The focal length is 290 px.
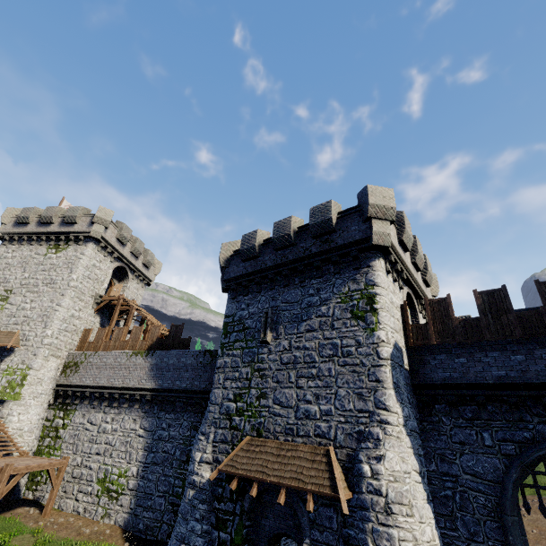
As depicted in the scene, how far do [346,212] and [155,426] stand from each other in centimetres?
1785

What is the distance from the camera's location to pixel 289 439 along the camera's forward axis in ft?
39.2

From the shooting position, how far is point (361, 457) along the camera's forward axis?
990cm

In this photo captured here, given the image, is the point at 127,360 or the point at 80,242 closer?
the point at 127,360

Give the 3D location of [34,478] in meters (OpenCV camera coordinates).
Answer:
(-16.73, 14.47, 20.58)

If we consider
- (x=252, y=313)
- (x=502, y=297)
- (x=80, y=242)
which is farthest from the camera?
(x=80, y=242)

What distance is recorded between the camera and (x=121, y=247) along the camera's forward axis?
30.2 metres

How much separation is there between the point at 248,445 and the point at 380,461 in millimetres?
5814

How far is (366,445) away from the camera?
10.0 meters

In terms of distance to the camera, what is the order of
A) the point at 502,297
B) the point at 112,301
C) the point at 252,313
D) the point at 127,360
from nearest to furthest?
1. the point at 502,297
2. the point at 252,313
3. the point at 127,360
4. the point at 112,301

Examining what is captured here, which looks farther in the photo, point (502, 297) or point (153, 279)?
point (153, 279)

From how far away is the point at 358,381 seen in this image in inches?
442

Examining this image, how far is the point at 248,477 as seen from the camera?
11.3 metres

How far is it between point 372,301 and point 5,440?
2526 centimetres

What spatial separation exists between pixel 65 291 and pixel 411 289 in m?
26.9

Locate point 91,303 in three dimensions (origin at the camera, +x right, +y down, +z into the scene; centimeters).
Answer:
(-1677, 286, 2704)

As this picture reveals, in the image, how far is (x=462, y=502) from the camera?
10.3 meters

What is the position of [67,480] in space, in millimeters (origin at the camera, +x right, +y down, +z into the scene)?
(-13666, 13848, 19475)

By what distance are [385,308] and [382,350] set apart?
181 centimetres

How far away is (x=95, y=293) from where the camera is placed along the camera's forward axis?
90.1ft

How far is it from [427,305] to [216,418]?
38.8 feet

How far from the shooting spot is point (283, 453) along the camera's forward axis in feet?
37.8

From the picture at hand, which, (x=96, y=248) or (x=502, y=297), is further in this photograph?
(x=96, y=248)
